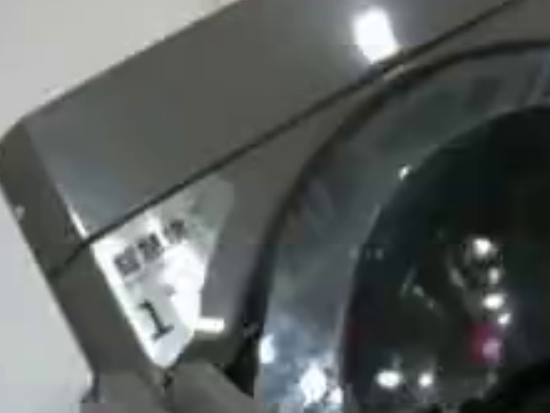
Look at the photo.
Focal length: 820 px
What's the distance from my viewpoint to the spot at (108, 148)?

Estimated at 0.688 m.

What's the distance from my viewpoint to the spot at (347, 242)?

Estimated at 0.642 m.

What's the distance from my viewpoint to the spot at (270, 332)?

Estimated at 0.627 m.

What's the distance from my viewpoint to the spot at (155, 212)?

Estimated at 0.668 m.

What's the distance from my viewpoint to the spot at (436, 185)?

Estimated at 0.664 m.

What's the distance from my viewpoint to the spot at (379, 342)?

Estimated at 0.643 m.

